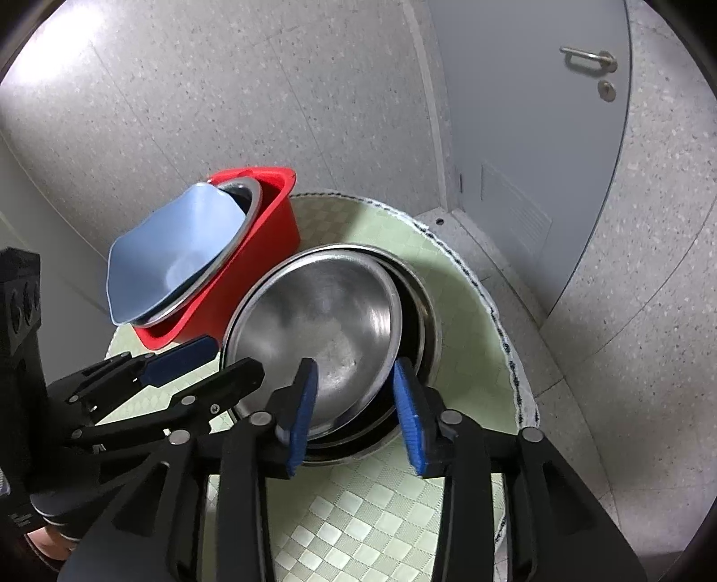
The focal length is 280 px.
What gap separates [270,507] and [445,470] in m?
0.172

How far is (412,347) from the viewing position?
14.0 centimetres

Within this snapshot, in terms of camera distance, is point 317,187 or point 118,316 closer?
point 118,316

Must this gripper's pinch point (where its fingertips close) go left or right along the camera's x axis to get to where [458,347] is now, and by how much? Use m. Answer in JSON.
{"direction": "right", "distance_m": 0.073}

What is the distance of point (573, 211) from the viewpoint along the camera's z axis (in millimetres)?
594

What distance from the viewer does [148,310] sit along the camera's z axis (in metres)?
0.182

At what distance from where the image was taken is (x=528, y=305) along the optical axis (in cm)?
103.9

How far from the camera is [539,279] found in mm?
935

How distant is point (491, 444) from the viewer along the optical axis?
0.222ft

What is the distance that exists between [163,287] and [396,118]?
1.181 m

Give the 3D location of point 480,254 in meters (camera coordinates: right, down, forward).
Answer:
(0.637, -0.209, 1.276)

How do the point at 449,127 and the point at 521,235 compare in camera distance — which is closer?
the point at 521,235

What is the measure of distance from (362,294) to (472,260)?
125.8 centimetres

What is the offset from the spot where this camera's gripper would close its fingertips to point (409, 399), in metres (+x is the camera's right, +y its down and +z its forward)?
(0.018, -0.002, -0.041)

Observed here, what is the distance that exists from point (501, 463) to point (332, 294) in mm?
145

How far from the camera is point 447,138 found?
1119 millimetres

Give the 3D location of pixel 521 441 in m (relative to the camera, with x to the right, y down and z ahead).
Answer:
(0.049, 0.042, 0.061)

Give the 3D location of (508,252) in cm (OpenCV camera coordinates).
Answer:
(71.5, -20.4, 112.1)

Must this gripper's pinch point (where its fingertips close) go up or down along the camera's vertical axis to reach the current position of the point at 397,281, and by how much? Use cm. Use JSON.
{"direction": "up", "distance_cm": 4.5}

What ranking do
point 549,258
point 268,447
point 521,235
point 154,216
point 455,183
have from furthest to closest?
point 455,183 → point 521,235 → point 549,258 → point 154,216 → point 268,447

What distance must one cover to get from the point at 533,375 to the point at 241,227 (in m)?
1.136

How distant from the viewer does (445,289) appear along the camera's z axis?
21.1 cm

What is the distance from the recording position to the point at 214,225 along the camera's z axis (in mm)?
289

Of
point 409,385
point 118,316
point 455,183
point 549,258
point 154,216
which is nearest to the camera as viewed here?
point 409,385

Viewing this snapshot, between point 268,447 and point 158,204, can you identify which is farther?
point 158,204

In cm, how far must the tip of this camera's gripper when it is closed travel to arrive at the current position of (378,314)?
4.5

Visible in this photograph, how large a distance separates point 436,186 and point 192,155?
1.245 m
